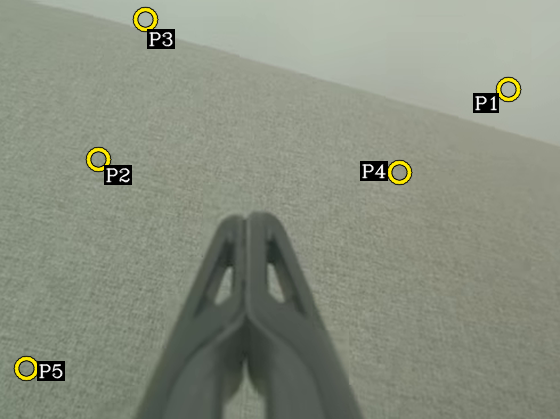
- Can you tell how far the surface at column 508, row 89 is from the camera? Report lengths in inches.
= 26.4
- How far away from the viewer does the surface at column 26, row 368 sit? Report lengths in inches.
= 7.5
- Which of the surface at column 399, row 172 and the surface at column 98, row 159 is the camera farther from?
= surface at column 399, row 172
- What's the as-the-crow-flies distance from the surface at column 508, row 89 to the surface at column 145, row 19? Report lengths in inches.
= 17.0
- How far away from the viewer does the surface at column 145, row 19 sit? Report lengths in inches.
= 24.8
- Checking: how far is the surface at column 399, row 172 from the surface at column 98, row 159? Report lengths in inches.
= 7.4
